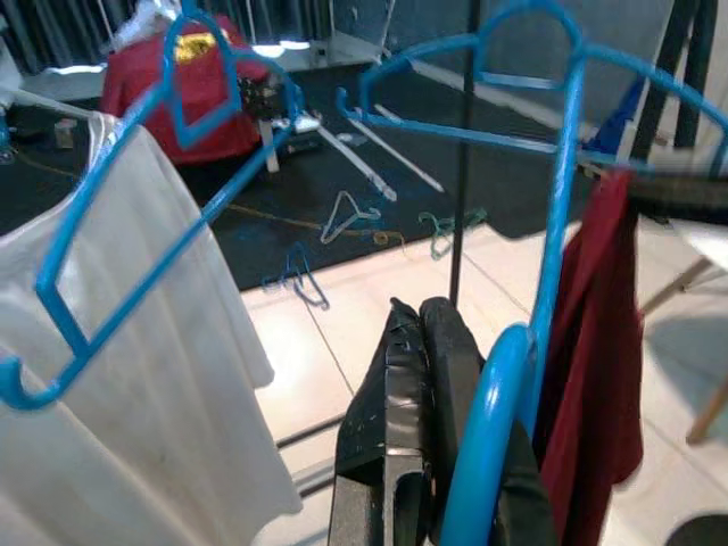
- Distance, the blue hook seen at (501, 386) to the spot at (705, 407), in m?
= 1.204
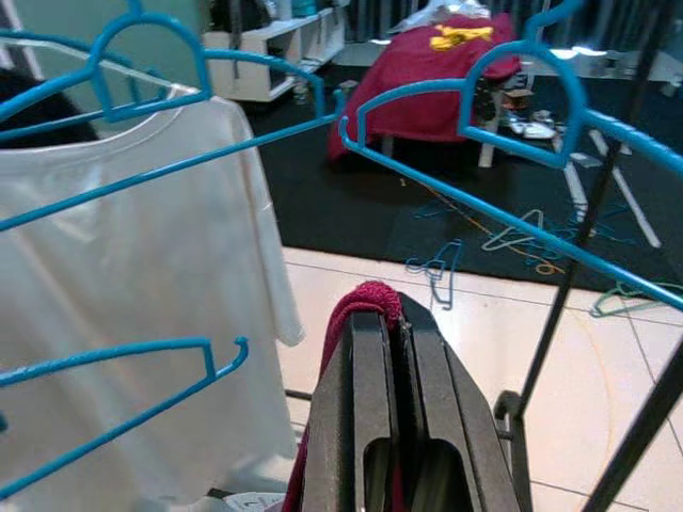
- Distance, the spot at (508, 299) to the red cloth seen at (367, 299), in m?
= 1.196
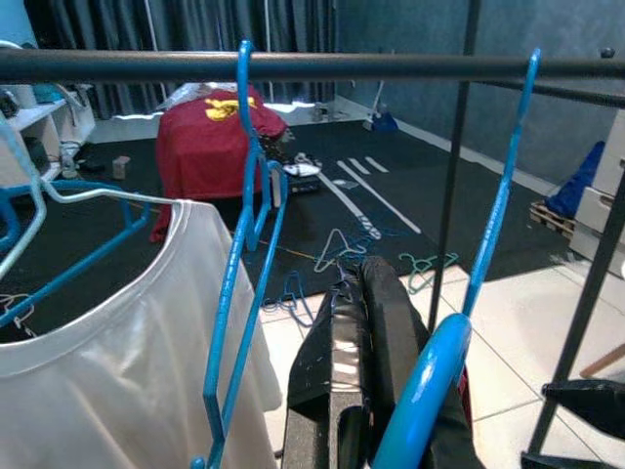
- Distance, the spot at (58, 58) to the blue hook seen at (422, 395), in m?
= 0.254
